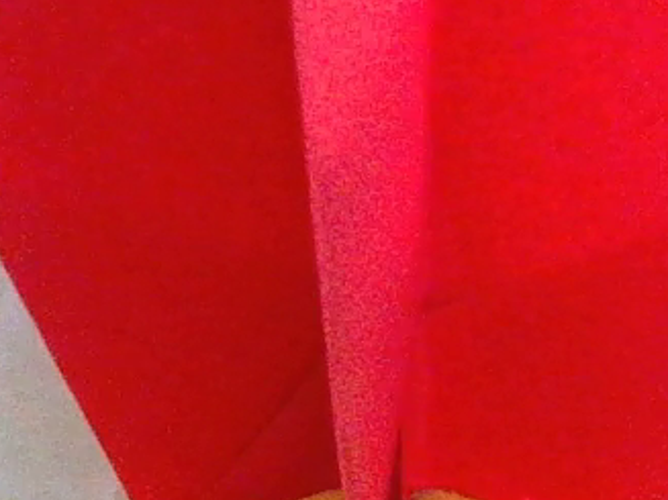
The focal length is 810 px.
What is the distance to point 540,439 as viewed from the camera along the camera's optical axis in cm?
9.8

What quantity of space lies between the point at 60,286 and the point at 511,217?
0.177 ft

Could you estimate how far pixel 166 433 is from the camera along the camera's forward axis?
9.9 cm

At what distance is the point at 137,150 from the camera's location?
9.3 centimetres

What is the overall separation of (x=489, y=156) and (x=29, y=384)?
63 millimetres

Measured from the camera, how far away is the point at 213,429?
0.321 feet

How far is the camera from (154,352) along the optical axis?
97 millimetres

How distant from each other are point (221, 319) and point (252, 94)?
26 millimetres

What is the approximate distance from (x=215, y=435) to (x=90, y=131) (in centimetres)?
3.9

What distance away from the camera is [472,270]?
9.5cm

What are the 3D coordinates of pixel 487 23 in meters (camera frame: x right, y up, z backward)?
(0.017, 0.025, -0.088)

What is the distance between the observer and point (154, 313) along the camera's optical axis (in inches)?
3.78

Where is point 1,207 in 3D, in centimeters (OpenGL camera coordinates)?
(-3.9, 0.5, -9.6)

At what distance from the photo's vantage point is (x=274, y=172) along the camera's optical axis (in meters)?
0.09

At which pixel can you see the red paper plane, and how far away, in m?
(603, 147), 0.091 m
